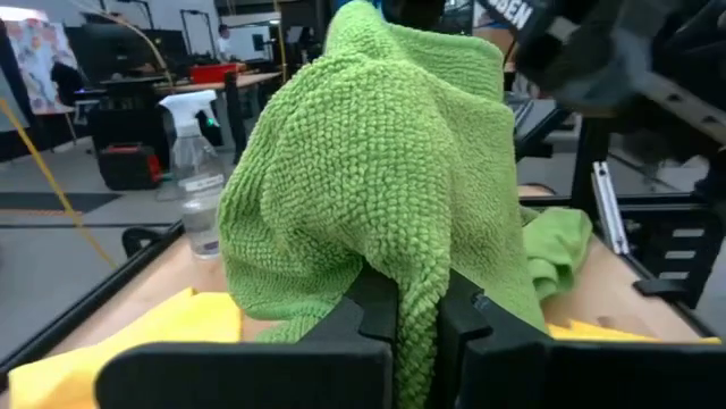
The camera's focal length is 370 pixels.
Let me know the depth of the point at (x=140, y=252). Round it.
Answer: 61 centimetres
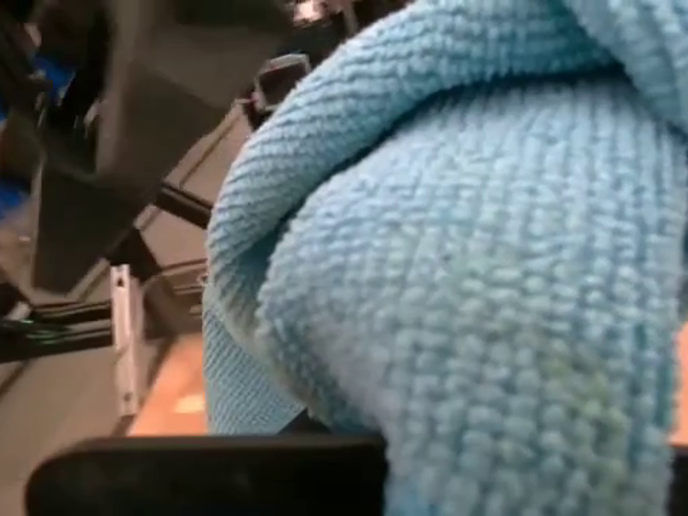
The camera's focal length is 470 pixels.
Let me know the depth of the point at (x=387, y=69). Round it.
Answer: 7 centimetres
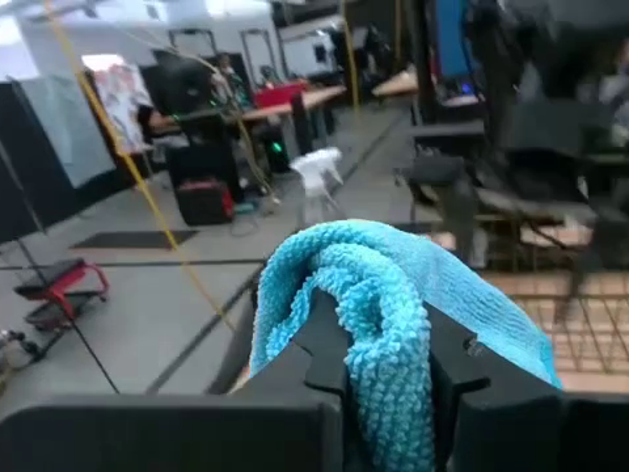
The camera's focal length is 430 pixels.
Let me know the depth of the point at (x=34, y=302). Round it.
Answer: 304 centimetres
